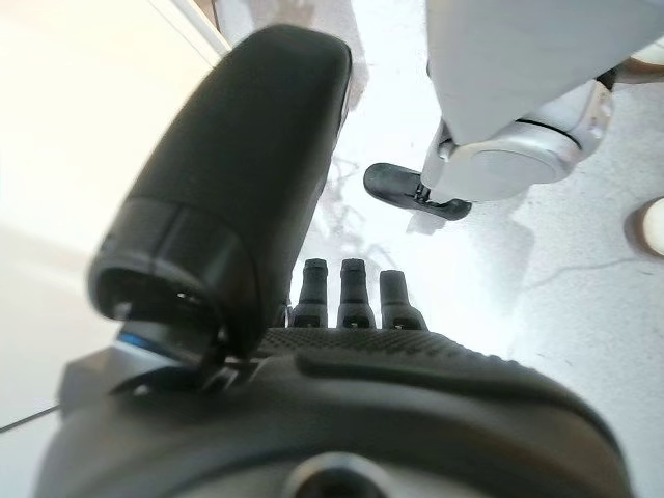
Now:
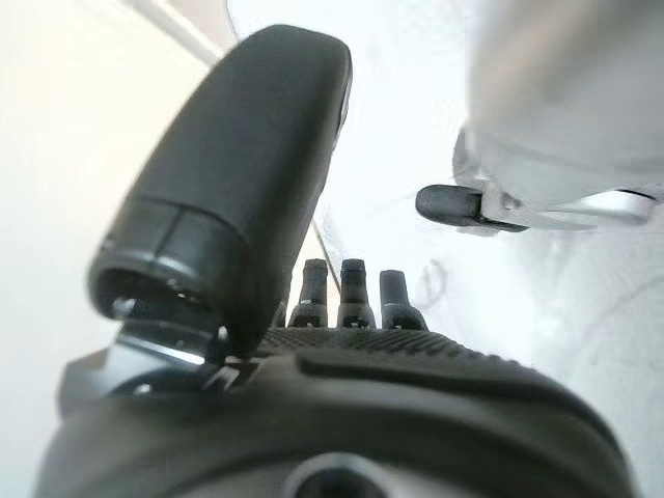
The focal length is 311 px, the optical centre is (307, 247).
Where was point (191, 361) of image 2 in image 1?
moved
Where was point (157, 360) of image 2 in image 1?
moved
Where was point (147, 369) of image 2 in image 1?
moved
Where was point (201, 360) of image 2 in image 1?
moved
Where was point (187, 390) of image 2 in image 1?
on the gripper
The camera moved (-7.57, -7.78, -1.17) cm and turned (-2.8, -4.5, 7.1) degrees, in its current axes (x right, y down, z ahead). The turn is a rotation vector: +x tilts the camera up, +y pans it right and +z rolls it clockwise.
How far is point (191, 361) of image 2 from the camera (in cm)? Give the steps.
Same point in image 1: it moved, so can't triangulate
Depth ≈ 4.9 cm
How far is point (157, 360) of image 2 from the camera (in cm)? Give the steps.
Same point in image 1: it moved, so can't triangulate
Depth ≈ 4.9 cm
